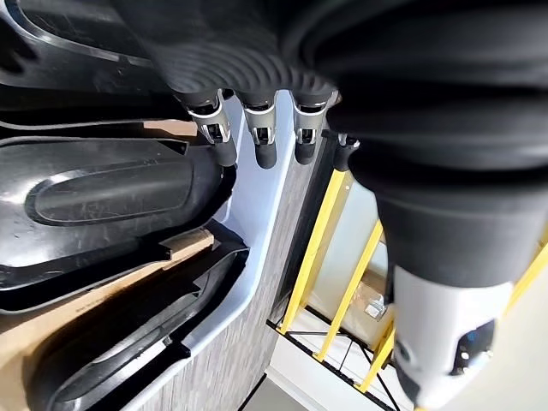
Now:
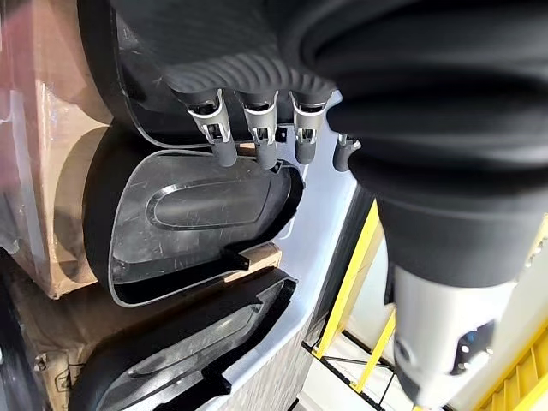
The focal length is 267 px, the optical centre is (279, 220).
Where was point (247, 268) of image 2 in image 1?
[168, 257]
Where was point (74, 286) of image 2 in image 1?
out of view
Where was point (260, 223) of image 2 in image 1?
[189, 208]
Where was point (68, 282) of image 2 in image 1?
out of view
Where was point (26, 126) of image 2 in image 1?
out of view
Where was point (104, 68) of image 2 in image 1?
out of view
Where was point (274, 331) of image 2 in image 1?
[211, 319]
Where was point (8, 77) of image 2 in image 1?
out of view
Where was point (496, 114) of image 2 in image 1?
on the gripper
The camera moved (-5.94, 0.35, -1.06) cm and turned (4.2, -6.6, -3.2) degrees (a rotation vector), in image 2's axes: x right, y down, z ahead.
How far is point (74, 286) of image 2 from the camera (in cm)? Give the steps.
Match in image 1: out of view, so can't triangulate
Depth ≈ 24.3 cm
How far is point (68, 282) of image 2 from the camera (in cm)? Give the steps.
Match in image 1: out of view, so can't triangulate
Depth ≈ 23.8 cm
